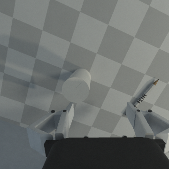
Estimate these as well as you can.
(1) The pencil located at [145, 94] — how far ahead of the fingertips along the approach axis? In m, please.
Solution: 0.037m
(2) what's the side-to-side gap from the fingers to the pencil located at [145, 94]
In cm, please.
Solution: right: 9.0cm
